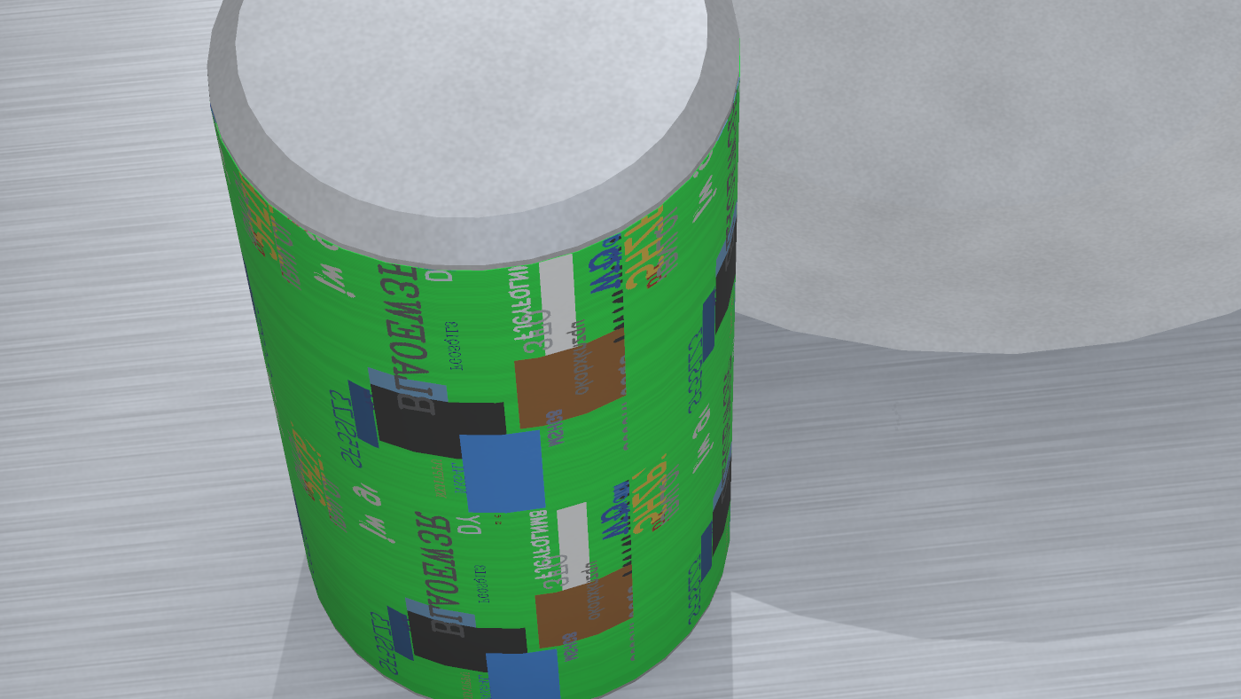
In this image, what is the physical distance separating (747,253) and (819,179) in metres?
0.030

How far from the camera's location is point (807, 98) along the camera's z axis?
0.502 meters

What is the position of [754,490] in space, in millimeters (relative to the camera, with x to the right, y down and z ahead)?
(21, 22, 462)

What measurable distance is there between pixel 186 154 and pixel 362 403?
0.142 m

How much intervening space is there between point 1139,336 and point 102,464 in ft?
0.542

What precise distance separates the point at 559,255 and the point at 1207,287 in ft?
0.492

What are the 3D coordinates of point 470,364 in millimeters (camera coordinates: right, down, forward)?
(-19, 2, 359)

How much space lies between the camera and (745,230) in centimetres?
47.5

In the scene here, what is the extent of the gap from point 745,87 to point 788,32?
1.5 centimetres

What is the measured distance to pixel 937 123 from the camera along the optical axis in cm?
49.8

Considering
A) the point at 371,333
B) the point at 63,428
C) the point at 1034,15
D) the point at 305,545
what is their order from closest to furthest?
1. the point at 371,333
2. the point at 305,545
3. the point at 63,428
4. the point at 1034,15

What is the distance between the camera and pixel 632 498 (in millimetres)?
396

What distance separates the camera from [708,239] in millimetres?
366

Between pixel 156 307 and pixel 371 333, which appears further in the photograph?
pixel 156 307

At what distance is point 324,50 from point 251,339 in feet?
0.432

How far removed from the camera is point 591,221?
1.127 feet

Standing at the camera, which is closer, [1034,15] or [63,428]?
[63,428]

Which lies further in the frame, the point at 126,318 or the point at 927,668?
the point at 126,318

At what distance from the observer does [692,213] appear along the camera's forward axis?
356mm

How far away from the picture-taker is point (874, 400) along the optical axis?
471mm

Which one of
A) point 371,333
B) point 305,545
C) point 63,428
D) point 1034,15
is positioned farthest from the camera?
point 1034,15

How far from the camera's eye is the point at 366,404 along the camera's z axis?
373 millimetres

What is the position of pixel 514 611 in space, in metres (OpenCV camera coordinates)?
(-0.015, 0.037, 0.410)
